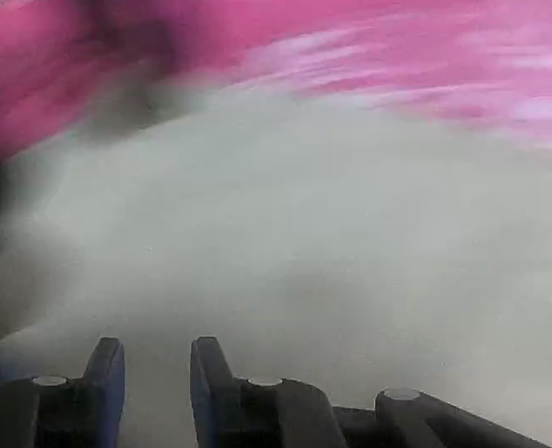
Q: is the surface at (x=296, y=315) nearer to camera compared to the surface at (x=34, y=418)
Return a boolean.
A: false
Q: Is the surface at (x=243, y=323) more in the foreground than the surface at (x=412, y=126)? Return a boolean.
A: true
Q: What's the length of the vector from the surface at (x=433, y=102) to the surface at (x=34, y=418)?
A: I get 0.278 metres.
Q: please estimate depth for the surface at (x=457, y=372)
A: The surface at (x=457, y=372) sits about 0.191 metres away.
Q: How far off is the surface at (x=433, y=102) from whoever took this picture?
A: Close to 0.317 metres.
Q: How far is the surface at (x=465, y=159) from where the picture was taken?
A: The depth is 0.266 metres.
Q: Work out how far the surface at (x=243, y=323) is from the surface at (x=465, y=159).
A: 0.123 metres or so.
